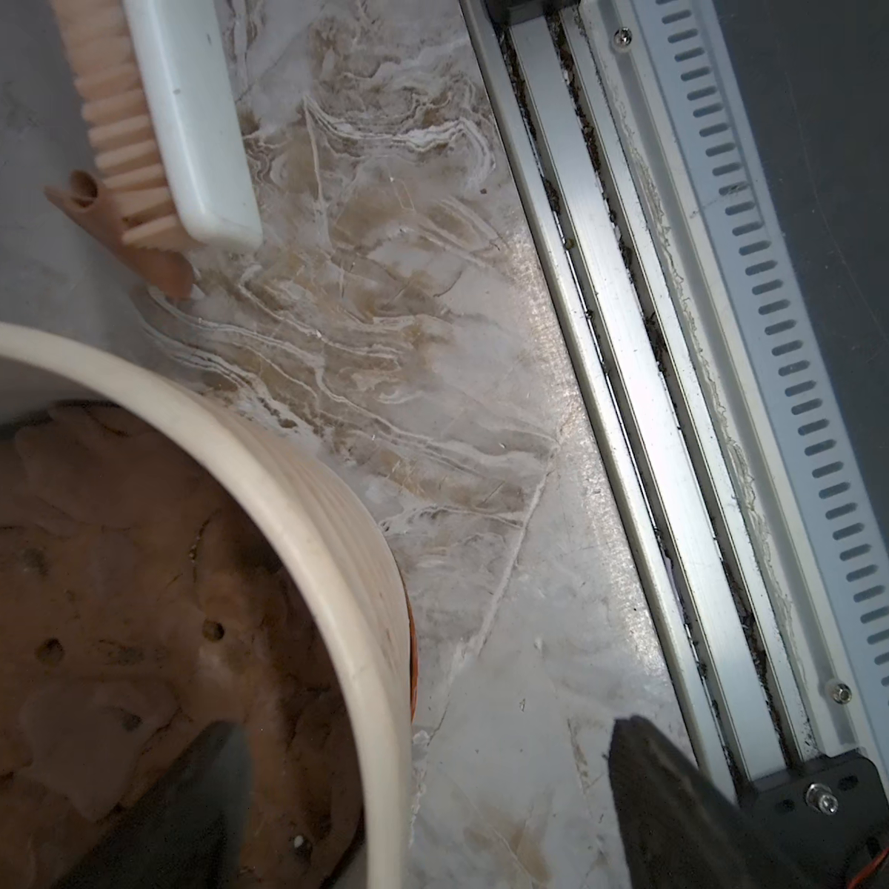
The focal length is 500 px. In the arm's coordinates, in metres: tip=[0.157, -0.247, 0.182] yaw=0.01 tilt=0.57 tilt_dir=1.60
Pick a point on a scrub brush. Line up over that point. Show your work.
Scrub brush: pixel (142, 47)
Where the gripper would land: (436, 596)
Offset right in the picture ≈ -0.068 m
Offset up in the picture ≈ 0.143 m
Picture right, in the arm's axes = (cos(yaw), sin(yaw)) = (cos(0.01), sin(0.01)) = (1.000, 0.010)
Picture up, in the arm's axes = (-sin(yaw), cos(yaw)) = (-0.010, 1.000)
Move = offset right × picture right + offset up × picture up = -0.068 × (1.000, 0.010) + 0.143 × (-0.010, 1.000) = (-0.069, 0.142) m
New position = tip + move = (0.157, -0.247) + (-0.069, 0.142) = (0.088, -0.105) m
Length of the move = √((-0.069)² + 0.142²) = 0.158 m
Lined up before moving (within 0.02 m)? 0.158 ≥ 0.02, so no
